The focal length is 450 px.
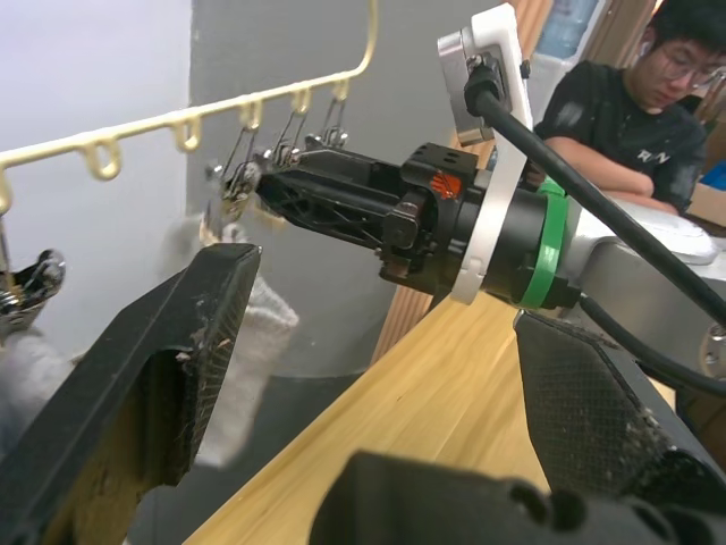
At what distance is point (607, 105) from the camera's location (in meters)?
1.01

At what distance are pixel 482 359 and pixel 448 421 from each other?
0.353ft

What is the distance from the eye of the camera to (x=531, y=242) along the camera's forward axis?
170 mm

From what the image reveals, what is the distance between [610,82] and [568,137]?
0.17 metres

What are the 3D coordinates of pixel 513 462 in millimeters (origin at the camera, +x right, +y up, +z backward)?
(128, -159, -372)

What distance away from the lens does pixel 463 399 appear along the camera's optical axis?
0.43 metres

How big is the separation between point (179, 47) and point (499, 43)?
93.0 centimetres

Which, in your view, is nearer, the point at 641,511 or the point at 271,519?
the point at 641,511

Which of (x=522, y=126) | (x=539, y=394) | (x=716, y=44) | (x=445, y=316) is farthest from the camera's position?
(x=716, y=44)

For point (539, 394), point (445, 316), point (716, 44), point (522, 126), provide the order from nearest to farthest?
point (539, 394)
point (522, 126)
point (445, 316)
point (716, 44)

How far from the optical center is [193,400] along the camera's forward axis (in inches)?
2.51

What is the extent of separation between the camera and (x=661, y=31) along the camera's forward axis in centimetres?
93.0

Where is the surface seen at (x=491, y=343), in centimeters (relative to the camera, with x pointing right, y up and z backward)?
(15.2, -8.2, -51.8)

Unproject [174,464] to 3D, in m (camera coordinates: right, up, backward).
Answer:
(-0.028, -0.029, -0.068)

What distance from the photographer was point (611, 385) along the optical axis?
0.07 m

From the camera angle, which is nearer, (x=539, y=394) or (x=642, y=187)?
(x=539, y=394)

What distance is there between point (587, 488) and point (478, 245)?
0.351ft

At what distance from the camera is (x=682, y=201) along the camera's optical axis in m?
1.01

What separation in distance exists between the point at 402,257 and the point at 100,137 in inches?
4.23

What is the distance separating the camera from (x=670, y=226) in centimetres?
18.2

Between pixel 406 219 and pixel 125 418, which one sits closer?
pixel 125 418

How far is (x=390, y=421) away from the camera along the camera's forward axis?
0.41 metres

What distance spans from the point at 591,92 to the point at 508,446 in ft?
3.07
